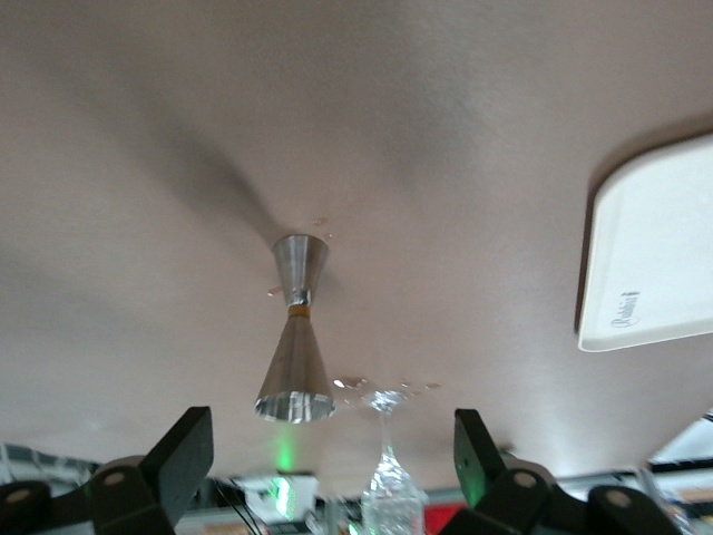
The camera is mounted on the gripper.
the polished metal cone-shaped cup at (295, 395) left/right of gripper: left
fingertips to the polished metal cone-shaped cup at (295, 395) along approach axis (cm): 7.0
